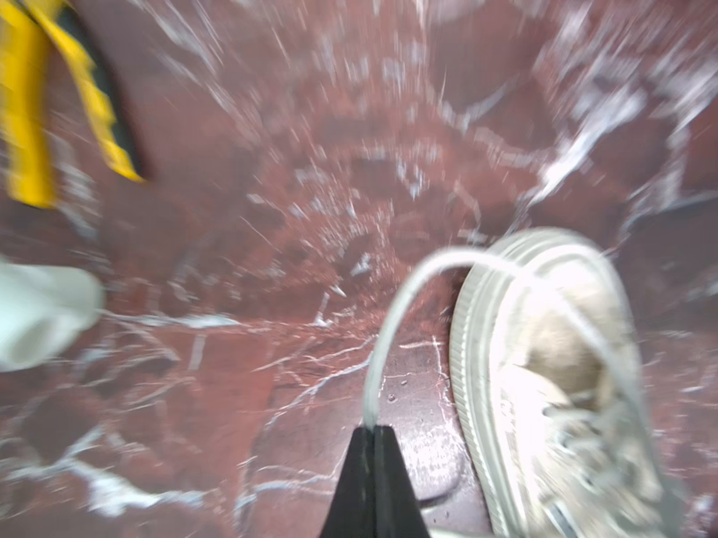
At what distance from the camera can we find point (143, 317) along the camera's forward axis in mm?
199

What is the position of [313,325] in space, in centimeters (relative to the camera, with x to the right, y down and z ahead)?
(-3.0, 3.5, 20.0)

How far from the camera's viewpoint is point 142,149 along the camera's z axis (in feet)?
0.670

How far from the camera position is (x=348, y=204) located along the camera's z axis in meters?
0.205

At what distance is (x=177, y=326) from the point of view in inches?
7.84

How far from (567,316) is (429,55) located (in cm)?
18.5

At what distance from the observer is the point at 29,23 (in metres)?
0.194

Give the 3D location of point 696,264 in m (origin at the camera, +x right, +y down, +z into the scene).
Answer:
(0.243, -0.003, 0.206)

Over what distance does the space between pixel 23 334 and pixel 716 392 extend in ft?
1.361

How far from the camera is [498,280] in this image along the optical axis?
163 millimetres

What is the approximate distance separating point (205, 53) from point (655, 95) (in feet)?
1.059

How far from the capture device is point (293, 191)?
20.5 cm

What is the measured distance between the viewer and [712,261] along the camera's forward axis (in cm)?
20.6

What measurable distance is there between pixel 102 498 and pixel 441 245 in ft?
0.856
